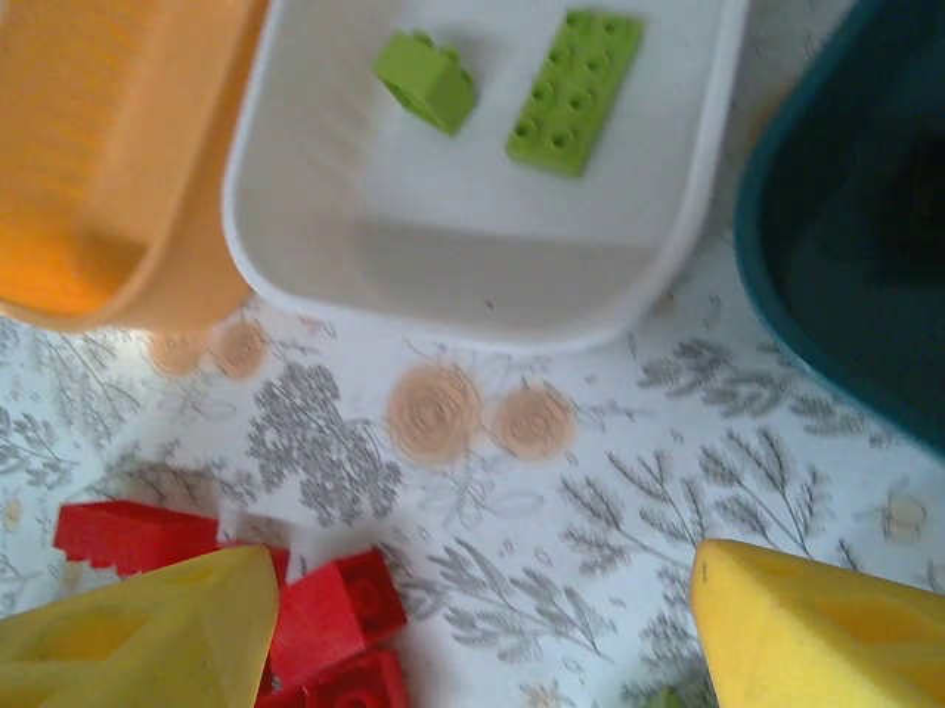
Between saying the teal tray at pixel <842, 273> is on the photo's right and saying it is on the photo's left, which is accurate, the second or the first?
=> the first
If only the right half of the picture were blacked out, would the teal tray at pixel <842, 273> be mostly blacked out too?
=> yes
